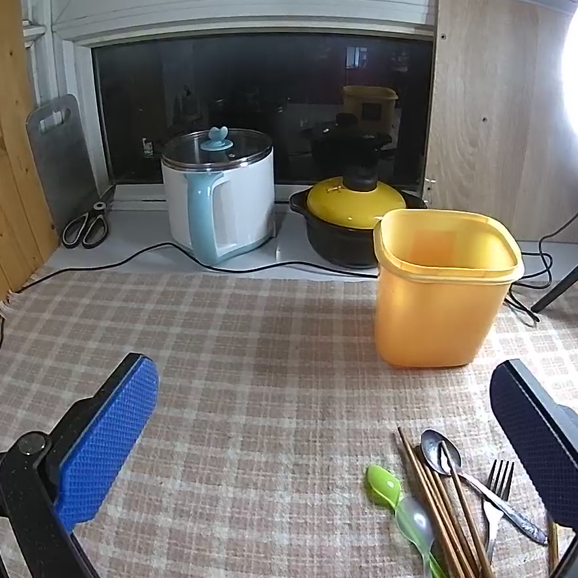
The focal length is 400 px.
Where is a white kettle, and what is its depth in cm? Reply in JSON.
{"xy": [222, 200], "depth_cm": 52.2}
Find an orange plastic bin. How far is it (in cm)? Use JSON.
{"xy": [443, 288], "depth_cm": 34.4}
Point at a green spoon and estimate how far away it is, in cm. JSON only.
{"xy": [388, 486], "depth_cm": 29.7}
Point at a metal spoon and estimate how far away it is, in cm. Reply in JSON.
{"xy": [440, 450], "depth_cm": 32.5}
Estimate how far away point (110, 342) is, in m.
0.424
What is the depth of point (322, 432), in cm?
34.9
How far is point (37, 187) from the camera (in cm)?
52.6
